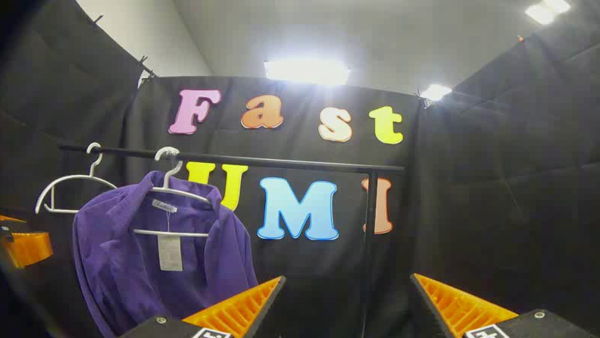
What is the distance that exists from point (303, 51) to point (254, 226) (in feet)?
8.61

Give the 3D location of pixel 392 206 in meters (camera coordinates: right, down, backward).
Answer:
(0.451, 0.214, -1.126)

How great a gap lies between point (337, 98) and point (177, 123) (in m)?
0.97

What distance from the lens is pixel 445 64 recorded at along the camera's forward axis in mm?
2539

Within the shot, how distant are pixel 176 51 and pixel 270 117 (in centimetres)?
220.5

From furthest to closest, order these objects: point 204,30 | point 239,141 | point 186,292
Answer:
1. point 204,30
2. point 239,141
3. point 186,292

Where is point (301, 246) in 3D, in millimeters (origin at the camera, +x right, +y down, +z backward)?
(-2, 408, -1080)

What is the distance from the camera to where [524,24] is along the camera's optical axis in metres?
1.29

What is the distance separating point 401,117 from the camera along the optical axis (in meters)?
1.29

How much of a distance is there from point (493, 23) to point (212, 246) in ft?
10.24

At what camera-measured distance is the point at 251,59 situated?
3.00 metres

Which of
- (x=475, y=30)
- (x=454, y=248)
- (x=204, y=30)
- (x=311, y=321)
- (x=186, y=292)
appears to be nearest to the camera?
(x=186, y=292)

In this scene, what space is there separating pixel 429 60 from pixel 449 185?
8.467 feet

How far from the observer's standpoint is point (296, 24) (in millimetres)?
2322

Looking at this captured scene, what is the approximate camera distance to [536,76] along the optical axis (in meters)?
0.41

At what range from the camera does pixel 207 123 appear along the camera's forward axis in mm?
1309

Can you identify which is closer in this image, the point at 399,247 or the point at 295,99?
the point at 399,247

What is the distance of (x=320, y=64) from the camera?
3.05 metres

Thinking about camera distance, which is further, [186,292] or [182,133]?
[182,133]

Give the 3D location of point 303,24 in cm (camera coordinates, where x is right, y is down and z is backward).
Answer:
(-5.2, -184.4, -231.5)

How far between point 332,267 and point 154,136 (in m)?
1.31

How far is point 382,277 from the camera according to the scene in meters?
1.06

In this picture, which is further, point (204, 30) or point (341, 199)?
point (204, 30)
